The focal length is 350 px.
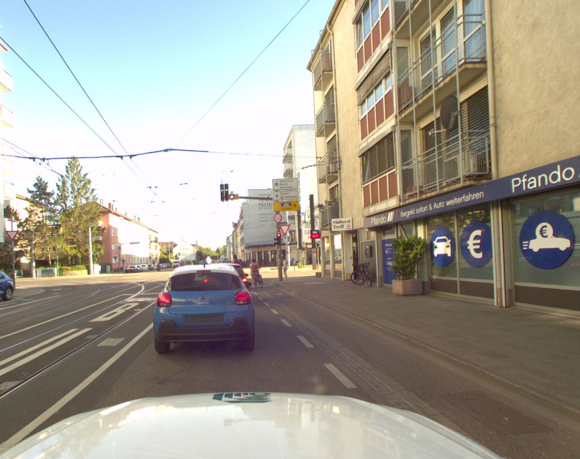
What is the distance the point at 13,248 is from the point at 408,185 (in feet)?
227

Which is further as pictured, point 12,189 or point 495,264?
point 12,189

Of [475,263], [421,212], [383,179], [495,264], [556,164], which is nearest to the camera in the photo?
[556,164]

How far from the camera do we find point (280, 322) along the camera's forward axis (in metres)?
8.58

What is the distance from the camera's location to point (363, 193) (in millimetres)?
15395

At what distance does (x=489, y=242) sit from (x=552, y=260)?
1748 millimetres

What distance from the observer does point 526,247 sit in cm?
857

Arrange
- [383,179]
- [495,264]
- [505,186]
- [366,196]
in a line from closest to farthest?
[505,186] → [495,264] → [383,179] → [366,196]

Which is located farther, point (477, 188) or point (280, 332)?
point (477, 188)

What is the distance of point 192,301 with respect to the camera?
5.47 m

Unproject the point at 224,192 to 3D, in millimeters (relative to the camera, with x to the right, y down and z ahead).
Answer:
(-4396, -2368, 23043)

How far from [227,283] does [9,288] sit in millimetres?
16962

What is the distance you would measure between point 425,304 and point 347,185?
401 inches

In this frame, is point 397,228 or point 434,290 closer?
point 434,290

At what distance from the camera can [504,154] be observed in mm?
9136

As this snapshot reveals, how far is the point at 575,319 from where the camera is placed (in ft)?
23.7

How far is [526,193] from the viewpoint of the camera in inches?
330

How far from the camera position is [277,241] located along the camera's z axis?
246 ft

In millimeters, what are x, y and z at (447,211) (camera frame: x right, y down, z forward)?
(4725, -486, 11881)

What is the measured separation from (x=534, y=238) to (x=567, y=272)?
37.5 inches

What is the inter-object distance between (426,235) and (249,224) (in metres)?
63.2

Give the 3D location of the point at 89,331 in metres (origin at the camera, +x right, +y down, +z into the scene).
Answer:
(-4.53, 2.26, 7.24)

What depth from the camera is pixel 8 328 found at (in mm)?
7600
